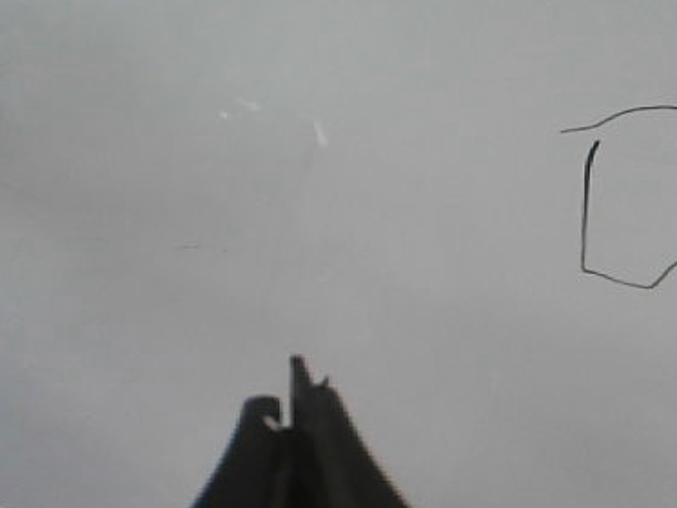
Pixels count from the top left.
Pixel (371, 401) appears at a camera distance of 45.0 centimeters.
Judging by eye, pixel (521, 300) is 42.6 centimeters from the camera.
From the lens, pixel (467, 240) is about 43.9 centimeters away.
Between pixel (314, 361) and pixel (33, 231), the one more in the foreground is pixel (314, 361).
The distance from pixel (314, 361) to pixel (140, 211) is 14.2 centimeters.
The distance between the lens and pixel (129, 356) is 51.4 centimeters.
